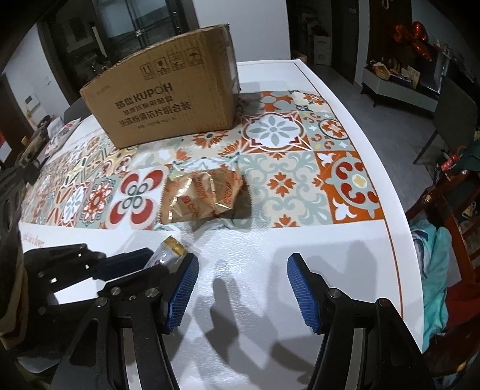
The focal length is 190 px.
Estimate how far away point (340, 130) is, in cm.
22.3
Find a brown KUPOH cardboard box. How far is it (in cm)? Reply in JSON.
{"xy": [177, 87], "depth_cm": 18.7}
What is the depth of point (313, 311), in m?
0.07
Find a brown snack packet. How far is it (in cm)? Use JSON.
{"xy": [202, 194], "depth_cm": 15.2}
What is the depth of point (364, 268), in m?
0.13
